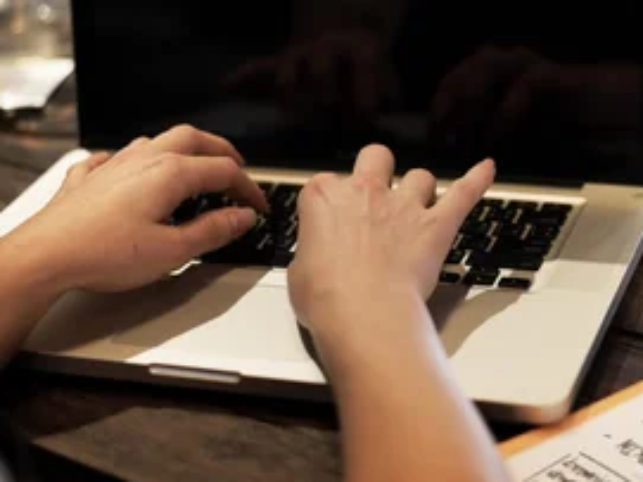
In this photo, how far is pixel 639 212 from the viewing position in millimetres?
994

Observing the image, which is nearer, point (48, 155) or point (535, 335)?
point (535, 335)

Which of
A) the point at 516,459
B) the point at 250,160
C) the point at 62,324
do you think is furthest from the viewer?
the point at 250,160

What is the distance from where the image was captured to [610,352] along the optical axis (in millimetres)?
876

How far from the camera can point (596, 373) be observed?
2.80 ft

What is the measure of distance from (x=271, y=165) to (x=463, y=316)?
284 millimetres

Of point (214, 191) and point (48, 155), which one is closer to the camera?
point (214, 191)

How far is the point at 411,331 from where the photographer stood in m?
0.77

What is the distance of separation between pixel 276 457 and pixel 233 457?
0.03 m

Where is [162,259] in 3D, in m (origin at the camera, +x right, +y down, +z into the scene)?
(-0.11, 0.01, 0.94)

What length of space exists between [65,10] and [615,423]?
0.99 m

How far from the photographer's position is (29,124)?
4.37 feet

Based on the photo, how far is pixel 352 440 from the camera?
28.4 inches

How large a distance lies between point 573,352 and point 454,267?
0.13 m

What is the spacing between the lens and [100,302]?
3.14ft

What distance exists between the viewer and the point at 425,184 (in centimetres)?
92

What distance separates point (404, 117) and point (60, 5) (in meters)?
0.67

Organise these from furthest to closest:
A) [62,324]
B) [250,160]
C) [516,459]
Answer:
[250,160] > [62,324] > [516,459]

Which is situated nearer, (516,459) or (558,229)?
(516,459)

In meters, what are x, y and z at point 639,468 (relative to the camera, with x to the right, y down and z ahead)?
(0.18, 0.13, 0.75)

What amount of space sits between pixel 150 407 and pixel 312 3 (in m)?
0.36

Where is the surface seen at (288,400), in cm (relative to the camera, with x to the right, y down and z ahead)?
(-2, 10, 87)

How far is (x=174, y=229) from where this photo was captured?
95cm
